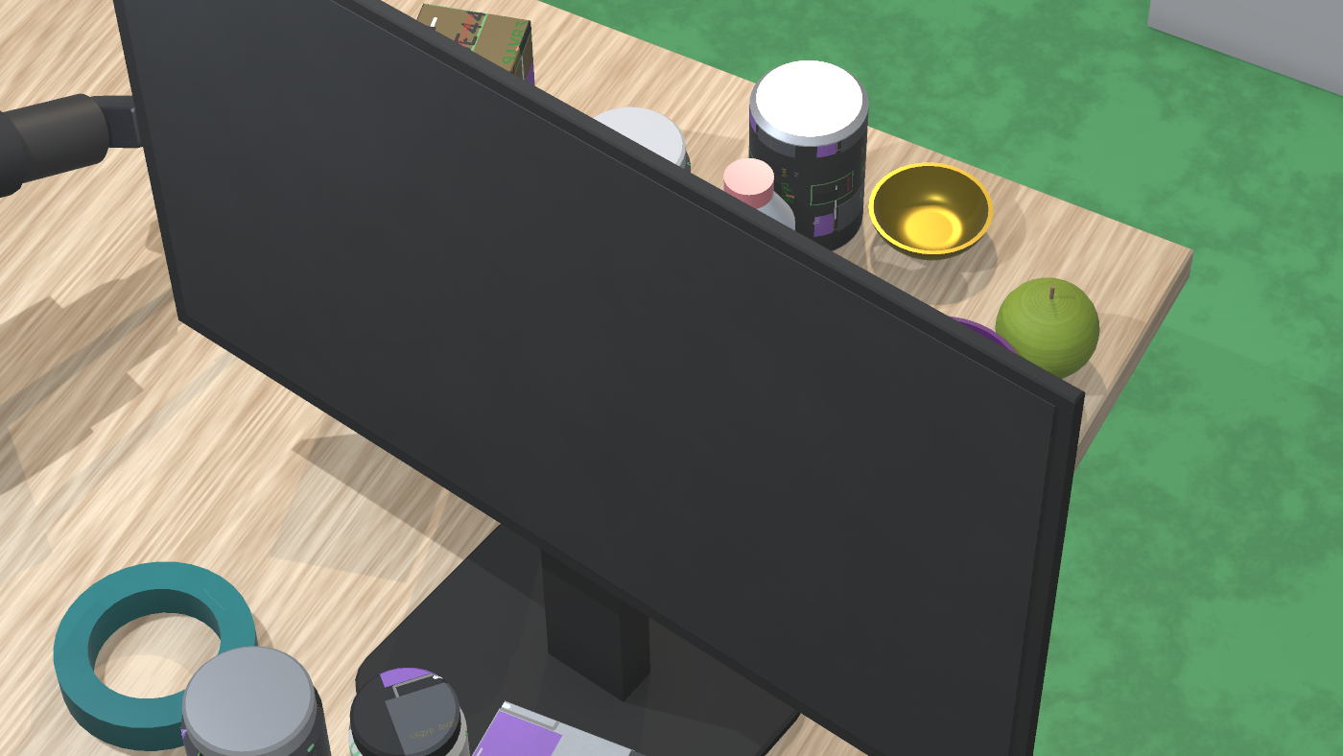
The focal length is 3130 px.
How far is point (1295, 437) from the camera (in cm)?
303.9
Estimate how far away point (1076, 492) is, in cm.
300.0
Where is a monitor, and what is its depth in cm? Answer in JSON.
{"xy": [612, 395], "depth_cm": 154.1}
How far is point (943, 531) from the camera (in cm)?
142.8
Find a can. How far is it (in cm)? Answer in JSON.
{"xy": [813, 145], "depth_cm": 191.9}
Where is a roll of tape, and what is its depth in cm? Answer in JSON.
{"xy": [121, 608], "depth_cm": 181.5}
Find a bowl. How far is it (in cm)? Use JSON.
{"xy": [930, 210], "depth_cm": 202.1}
